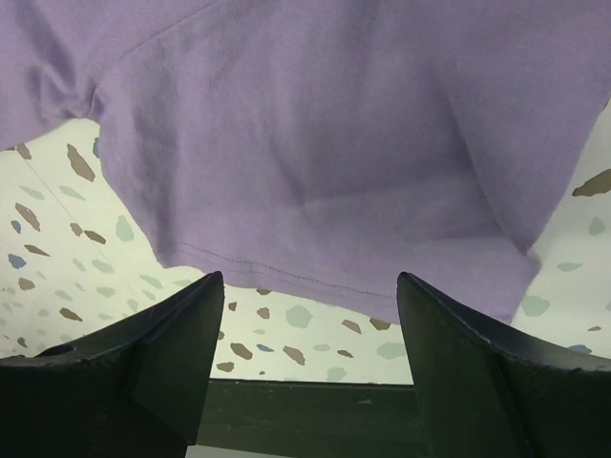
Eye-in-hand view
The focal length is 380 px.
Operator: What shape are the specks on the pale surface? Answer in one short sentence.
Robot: The specks are irregular, like little stone chips.
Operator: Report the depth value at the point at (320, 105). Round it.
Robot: 6 in
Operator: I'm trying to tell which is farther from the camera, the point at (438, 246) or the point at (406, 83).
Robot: the point at (438, 246)
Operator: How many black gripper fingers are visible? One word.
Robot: Two
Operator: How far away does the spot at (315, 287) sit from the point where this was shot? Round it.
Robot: 8 in
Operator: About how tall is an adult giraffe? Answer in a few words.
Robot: About five meters
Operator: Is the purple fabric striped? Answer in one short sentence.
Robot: No, the purple fabric is a plain color.
